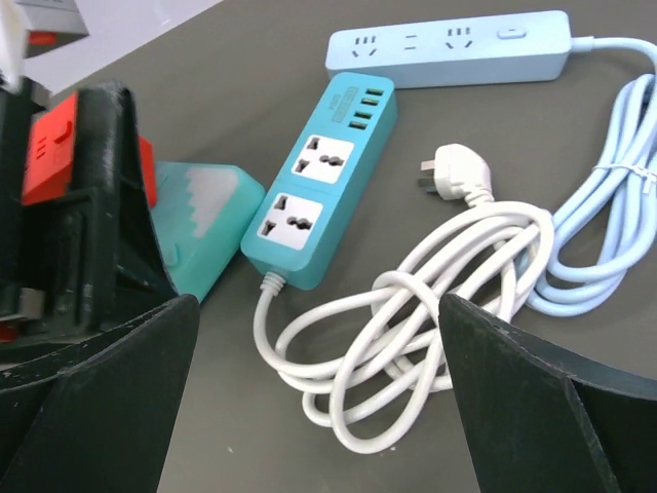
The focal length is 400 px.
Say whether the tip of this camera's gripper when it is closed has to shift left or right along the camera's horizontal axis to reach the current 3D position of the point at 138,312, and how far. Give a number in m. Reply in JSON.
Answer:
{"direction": "left", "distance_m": 0.072}

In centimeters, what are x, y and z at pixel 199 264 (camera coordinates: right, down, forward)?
(-7.7, 0.9, 24.2)

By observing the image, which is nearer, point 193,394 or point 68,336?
point 68,336

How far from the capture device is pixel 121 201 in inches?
6.21

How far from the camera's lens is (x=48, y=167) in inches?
8.85

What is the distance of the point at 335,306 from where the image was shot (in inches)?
8.59

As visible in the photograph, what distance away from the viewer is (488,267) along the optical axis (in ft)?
0.681

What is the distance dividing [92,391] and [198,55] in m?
0.385

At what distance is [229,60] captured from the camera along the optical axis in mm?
377

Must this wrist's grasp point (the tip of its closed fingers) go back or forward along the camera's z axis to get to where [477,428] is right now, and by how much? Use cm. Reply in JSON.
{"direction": "back", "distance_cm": 3.6}

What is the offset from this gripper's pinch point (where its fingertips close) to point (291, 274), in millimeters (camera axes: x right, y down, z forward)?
(-18, -5, 90)

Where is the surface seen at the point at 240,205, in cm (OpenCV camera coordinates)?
(-5.3, -2.7, 24.6)

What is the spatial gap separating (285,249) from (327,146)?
77 millimetres

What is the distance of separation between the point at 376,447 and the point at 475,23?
0.293 m

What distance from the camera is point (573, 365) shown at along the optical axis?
85 mm

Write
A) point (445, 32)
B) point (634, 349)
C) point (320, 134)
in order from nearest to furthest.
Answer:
point (634, 349), point (320, 134), point (445, 32)

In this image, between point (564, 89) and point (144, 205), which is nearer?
point (144, 205)

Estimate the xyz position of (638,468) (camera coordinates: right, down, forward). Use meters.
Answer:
(0.045, 0.032, 0.058)

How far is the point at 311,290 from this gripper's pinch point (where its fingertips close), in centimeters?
11.1

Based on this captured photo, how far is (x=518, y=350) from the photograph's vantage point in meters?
0.094

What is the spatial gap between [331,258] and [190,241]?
8.8 centimetres

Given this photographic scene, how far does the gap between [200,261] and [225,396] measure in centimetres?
8.3

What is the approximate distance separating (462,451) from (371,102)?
22.1cm

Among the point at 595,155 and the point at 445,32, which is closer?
the point at 595,155

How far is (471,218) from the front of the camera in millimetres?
223

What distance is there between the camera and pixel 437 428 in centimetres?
21.1

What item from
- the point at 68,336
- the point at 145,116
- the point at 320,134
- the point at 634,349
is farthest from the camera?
the point at 145,116
